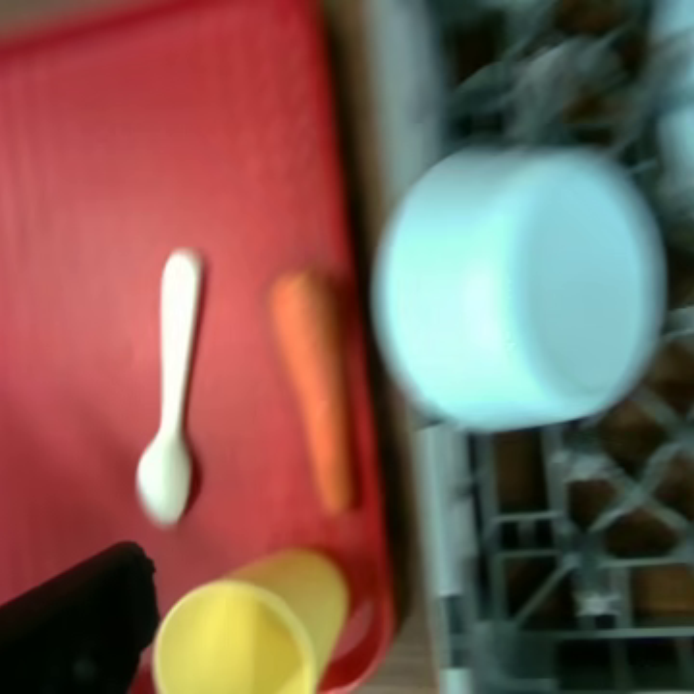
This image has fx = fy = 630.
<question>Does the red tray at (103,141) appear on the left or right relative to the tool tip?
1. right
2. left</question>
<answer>2.</answer>
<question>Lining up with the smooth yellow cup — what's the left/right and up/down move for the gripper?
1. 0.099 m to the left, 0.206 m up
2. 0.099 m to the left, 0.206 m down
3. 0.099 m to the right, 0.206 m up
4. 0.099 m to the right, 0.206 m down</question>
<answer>2.</answer>
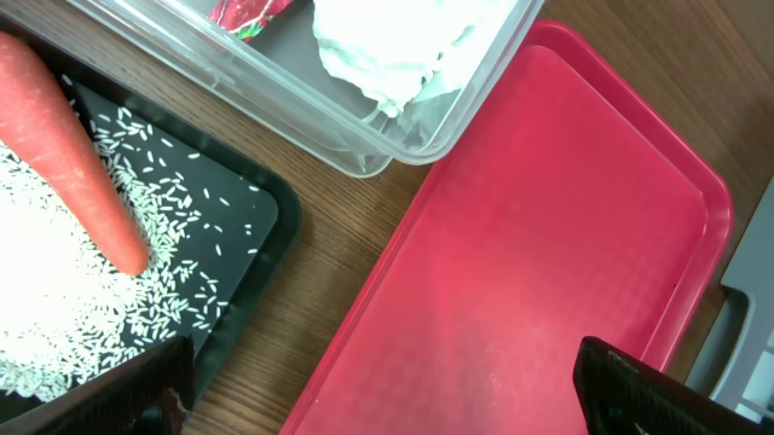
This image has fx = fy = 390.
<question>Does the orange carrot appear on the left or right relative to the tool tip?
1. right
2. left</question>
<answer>2.</answer>
